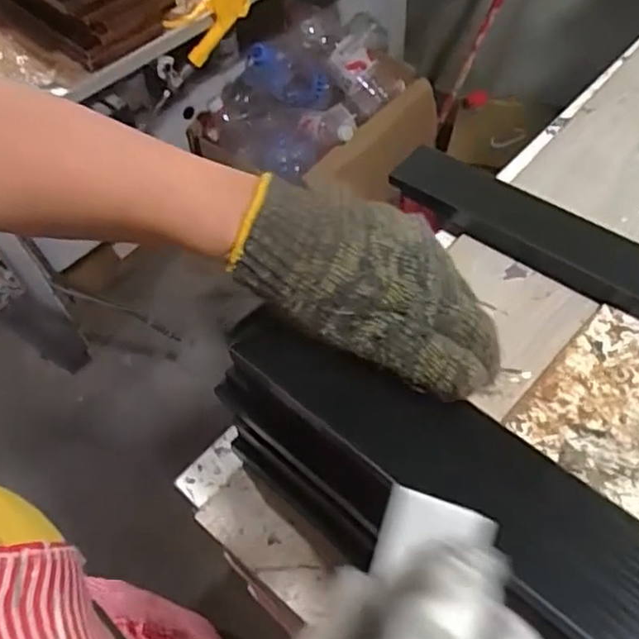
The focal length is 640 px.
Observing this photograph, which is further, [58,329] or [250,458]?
[58,329]

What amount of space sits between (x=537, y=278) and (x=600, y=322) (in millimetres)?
67

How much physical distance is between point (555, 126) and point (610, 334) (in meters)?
0.28

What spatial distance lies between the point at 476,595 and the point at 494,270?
1.312 feet

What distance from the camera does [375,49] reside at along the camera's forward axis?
156.9 centimetres

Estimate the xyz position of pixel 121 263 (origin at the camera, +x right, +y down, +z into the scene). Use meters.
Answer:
(-0.549, -0.156, 1.777)

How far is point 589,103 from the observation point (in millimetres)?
706

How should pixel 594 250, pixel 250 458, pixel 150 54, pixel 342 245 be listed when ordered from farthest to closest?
1. pixel 150 54
2. pixel 594 250
3. pixel 250 458
4. pixel 342 245

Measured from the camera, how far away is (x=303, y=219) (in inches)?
11.97

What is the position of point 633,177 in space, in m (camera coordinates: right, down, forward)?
(0.300, -0.136, 0.622)

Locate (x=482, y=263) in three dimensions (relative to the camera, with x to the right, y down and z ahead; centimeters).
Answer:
(14.5, -5.0, 57.8)

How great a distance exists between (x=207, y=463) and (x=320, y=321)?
0.24 metres

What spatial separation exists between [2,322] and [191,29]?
1254mm

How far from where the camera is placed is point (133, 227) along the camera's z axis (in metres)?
0.32

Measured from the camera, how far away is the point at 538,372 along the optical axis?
50.8 centimetres

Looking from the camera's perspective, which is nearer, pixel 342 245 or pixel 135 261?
pixel 342 245

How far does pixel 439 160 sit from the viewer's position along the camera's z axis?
0.64 meters

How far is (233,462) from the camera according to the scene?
49.4cm

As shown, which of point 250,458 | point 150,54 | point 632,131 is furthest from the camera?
point 150,54

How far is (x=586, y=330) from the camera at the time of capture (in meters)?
0.53

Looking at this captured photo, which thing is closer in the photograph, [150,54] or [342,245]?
[342,245]

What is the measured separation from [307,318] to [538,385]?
266 mm

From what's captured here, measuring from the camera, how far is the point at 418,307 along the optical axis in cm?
30.4
